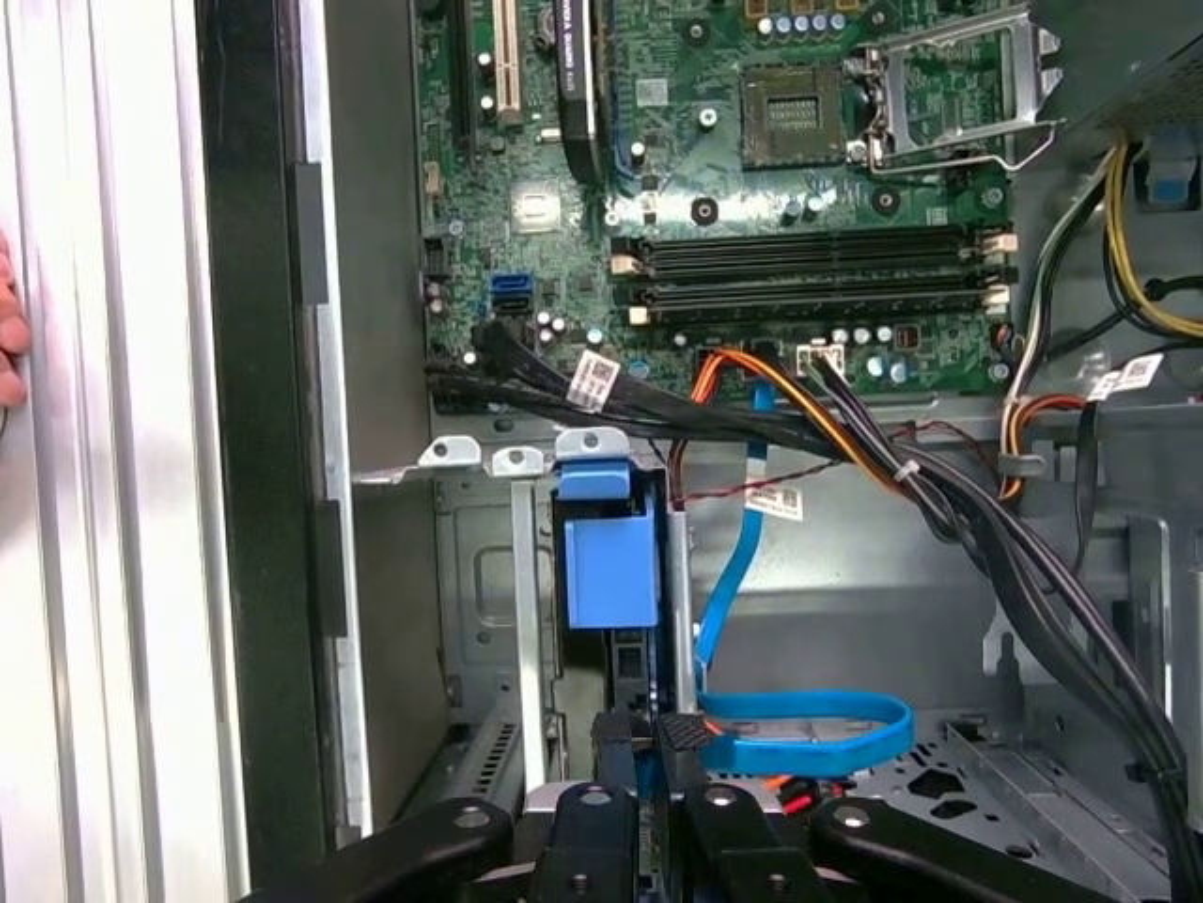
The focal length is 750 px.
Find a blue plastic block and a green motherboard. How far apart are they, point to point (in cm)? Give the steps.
Blue plastic block: pixel (611, 563), depth ≈ 17.8 cm
Green motherboard: pixel (734, 108), depth ≈ 31.1 cm
Offset in the image plane ≈ 18.0 cm
Depth offset = 31.1 - 17.8 = 13.3 cm
Distance = √(offset in the image plane² + depth offset²) = √(18.0² + 13.3²) = 22.4 cm
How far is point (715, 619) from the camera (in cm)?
26.5
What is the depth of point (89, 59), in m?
0.35
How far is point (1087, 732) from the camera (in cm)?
27.1
